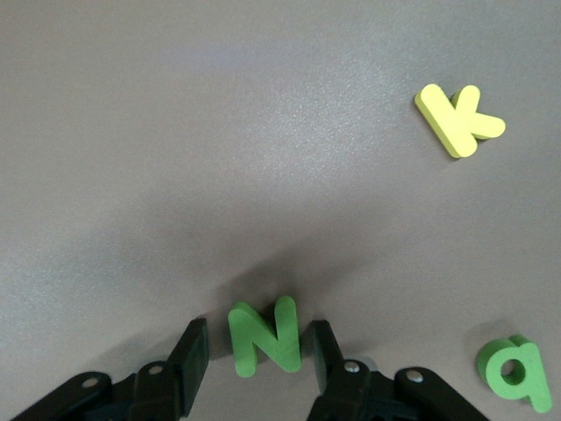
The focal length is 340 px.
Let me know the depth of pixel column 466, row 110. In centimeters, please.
13.5

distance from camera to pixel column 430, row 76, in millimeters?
141

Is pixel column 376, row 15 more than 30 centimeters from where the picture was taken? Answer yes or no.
no

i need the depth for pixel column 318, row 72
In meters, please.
0.142

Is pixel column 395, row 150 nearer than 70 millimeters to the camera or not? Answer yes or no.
no

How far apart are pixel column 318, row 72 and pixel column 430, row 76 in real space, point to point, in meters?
0.047

